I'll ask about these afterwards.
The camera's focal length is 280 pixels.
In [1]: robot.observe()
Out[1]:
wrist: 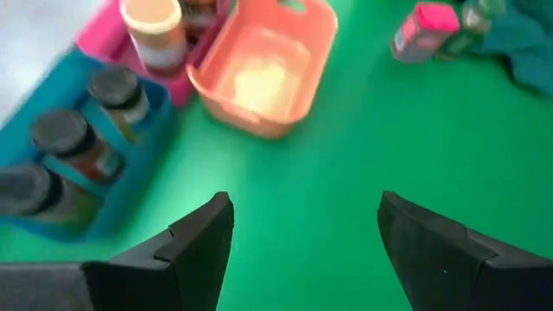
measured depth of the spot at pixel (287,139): 39 cm
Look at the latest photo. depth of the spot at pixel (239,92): 40 cm
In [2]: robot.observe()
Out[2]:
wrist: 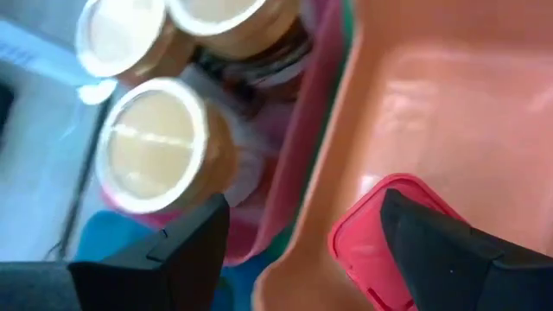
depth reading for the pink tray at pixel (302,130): 15 cm
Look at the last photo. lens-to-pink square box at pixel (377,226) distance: 11 cm
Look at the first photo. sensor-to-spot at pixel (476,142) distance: 46 cm
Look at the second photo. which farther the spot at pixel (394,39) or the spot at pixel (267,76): the spot at pixel (394,39)
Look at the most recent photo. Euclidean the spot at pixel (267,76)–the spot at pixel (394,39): 9 cm
